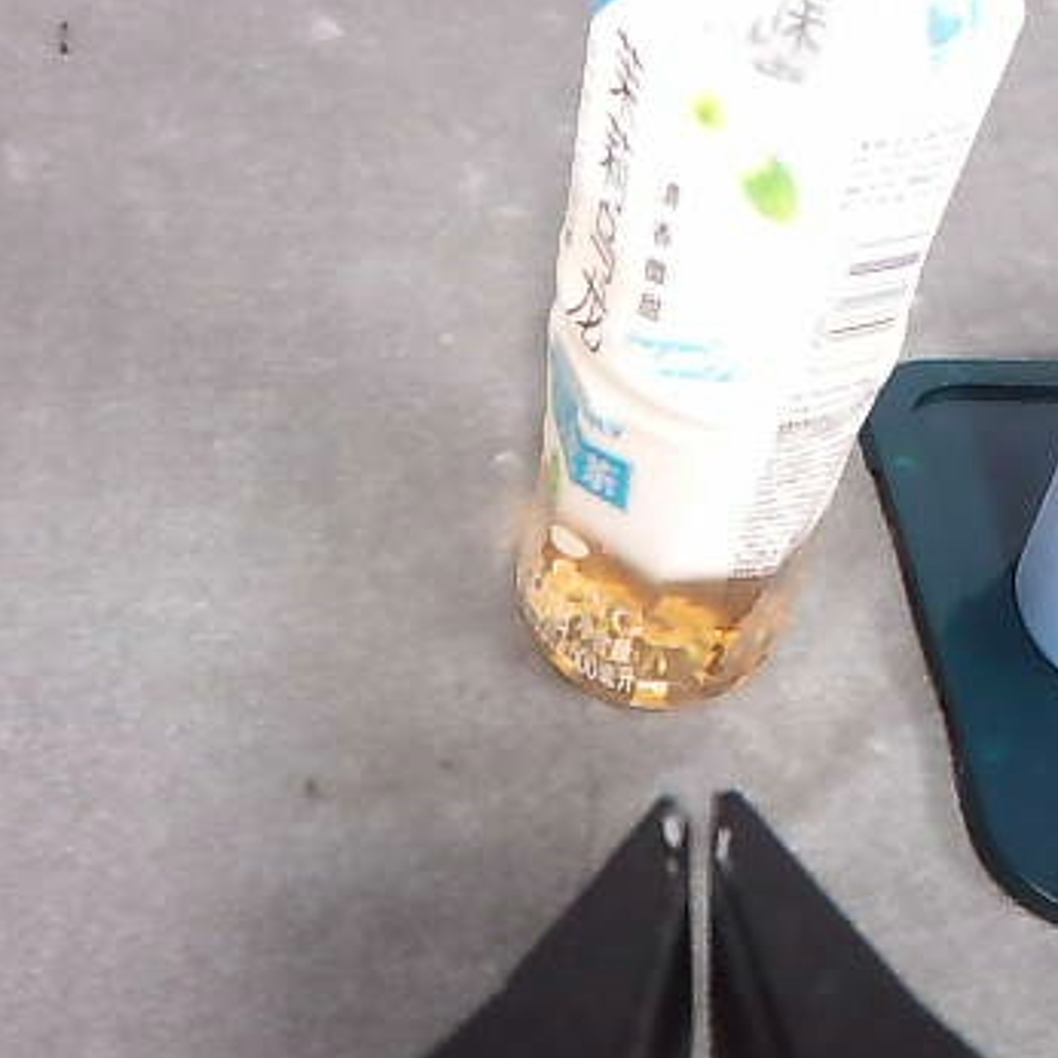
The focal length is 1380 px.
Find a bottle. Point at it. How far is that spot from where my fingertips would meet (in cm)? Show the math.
Where the fingertips would meet: at (713, 840), depth ≈ 12.3 cm
Bottle: at (811, 7), depth ≈ 18.8 cm
Forward = object depth − fingertip depth = 18.8 − 12.3 = 6.5 cm
Right of the fingertips ≈ 1.4 cm
Down from the fingertips ≈ -9.7 cm
Total distance = √(forward² + right² + down²) = √(6.5² + 1.4² + (-9.7)²) = 11.8 cm
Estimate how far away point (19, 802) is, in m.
0.28
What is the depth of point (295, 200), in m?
0.39
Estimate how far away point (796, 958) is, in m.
0.09
